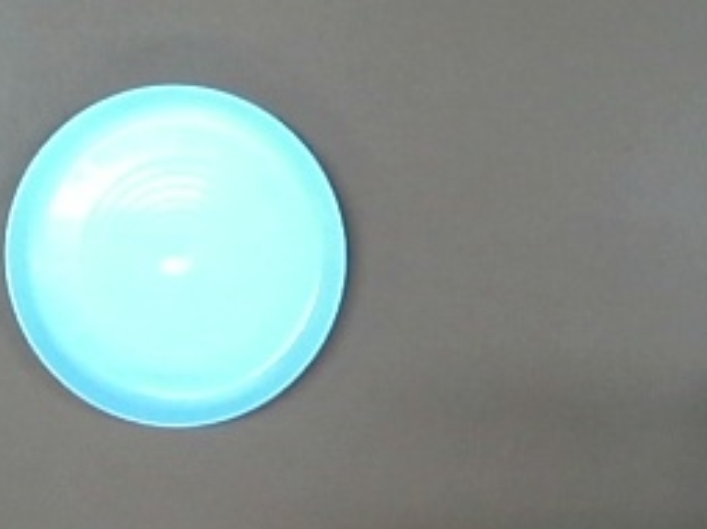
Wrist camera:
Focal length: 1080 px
Estimate depth: the blue plate.
[A] 1213 millimetres
[B] 292 millimetres
[C] 596 millimetres
C
What's the blue plate's width?
[A] 47 millimetres
[B] 74 millimetres
[C] 117 millimetres
[D] 184 millimetres
D
